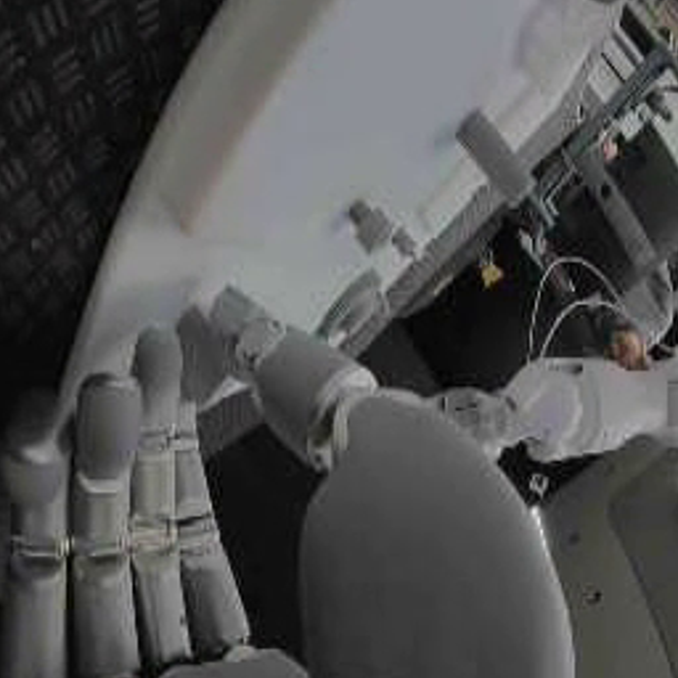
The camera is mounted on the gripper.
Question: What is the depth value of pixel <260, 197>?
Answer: 81 millimetres

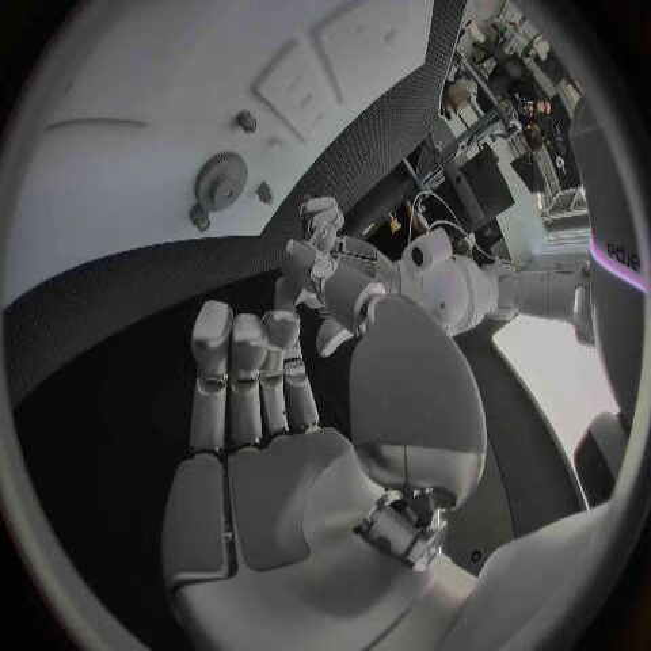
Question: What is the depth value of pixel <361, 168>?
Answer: 380 millimetres

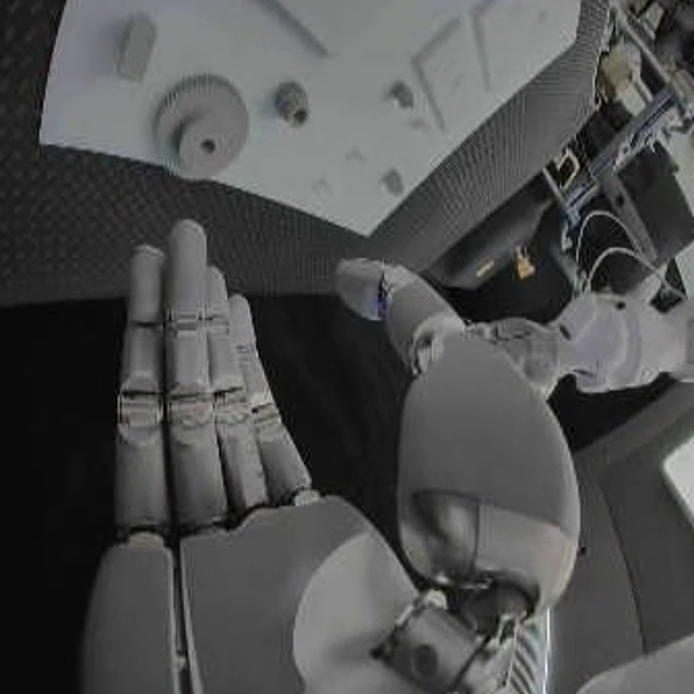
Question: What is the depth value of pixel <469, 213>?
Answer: 565 millimetres

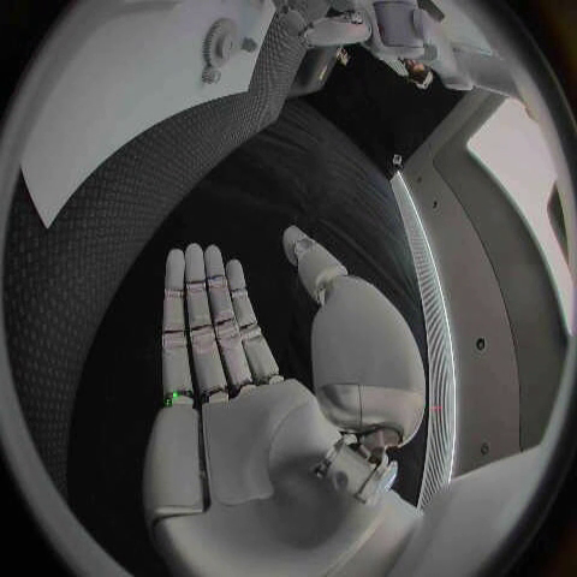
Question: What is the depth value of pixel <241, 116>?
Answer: 299 millimetres

